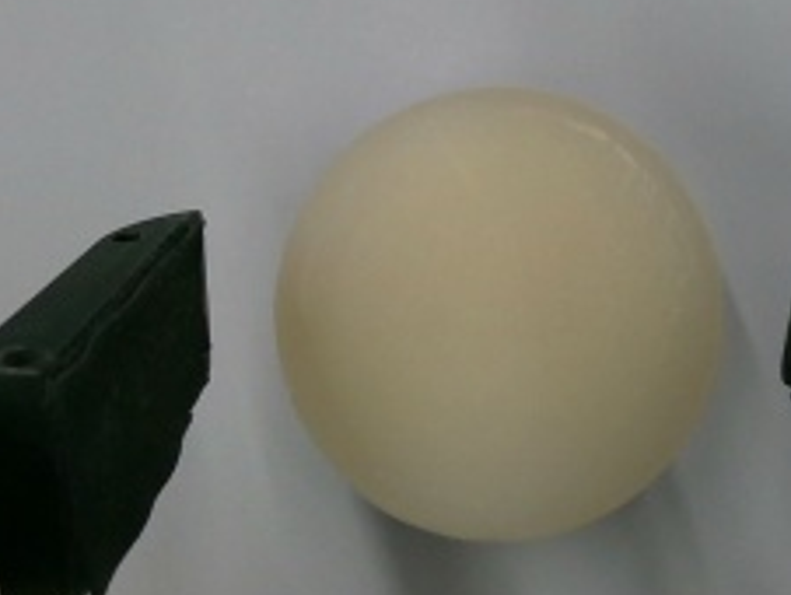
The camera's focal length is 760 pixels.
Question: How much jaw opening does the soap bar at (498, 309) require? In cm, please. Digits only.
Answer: 6.4

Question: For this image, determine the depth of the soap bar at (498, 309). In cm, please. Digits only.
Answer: 10.3

